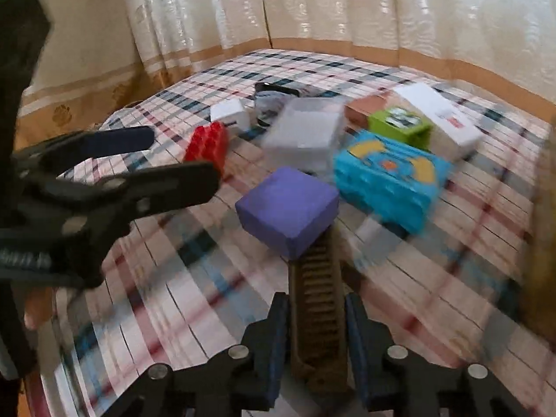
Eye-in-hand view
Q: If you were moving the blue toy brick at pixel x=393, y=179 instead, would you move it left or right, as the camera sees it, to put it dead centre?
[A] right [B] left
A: [B] left
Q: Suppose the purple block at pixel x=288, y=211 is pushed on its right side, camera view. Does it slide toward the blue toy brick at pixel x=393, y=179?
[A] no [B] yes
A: [A] no
